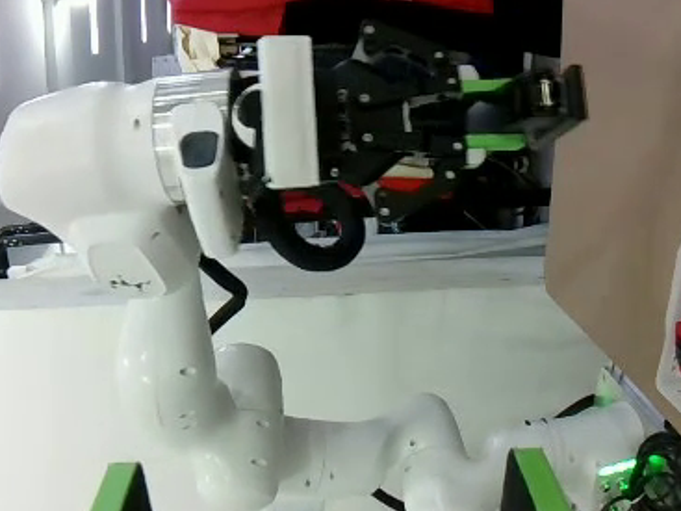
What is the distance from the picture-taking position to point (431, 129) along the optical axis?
414mm

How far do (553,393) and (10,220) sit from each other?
2555mm

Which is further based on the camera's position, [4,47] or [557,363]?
[4,47]

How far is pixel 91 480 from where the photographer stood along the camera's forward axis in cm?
204.3

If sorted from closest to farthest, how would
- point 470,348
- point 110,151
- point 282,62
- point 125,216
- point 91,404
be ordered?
point 282,62 < point 110,151 < point 125,216 < point 91,404 < point 470,348

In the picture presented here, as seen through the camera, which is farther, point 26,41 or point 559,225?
point 26,41

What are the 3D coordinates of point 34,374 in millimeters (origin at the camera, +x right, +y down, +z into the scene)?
(-935, 361, 1894)

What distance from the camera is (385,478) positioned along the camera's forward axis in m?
0.943

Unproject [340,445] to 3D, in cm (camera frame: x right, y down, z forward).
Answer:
(0.1, 26.6, 92.5)

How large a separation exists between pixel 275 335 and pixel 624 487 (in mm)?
1265

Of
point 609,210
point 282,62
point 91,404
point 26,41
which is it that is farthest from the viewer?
point 26,41

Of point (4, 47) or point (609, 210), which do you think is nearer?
point (609, 210)

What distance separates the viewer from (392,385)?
83.83 inches

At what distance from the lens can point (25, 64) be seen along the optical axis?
10.484 ft

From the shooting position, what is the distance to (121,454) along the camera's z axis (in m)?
2.022

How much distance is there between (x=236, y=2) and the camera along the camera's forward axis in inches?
65.99

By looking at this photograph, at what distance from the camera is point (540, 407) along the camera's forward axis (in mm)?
2243

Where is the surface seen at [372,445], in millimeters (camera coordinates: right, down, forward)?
(46, 271, 941)

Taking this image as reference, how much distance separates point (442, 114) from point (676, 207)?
410 mm

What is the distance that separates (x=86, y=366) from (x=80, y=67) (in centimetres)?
304.5

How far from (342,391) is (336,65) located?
70.69 inches

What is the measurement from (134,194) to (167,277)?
7.5 centimetres

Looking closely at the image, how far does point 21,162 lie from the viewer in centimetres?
40.4
